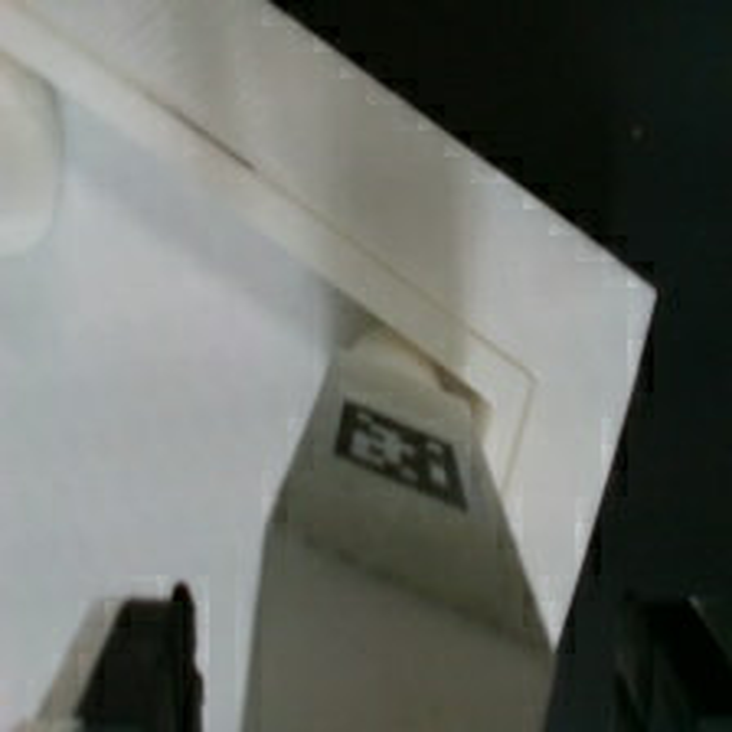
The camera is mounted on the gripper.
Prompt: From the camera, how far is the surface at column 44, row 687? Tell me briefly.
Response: Maybe 15.9 cm.

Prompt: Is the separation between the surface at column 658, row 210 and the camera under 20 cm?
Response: Yes.

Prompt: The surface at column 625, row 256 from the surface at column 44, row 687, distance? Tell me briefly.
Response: Just about 18.6 cm.

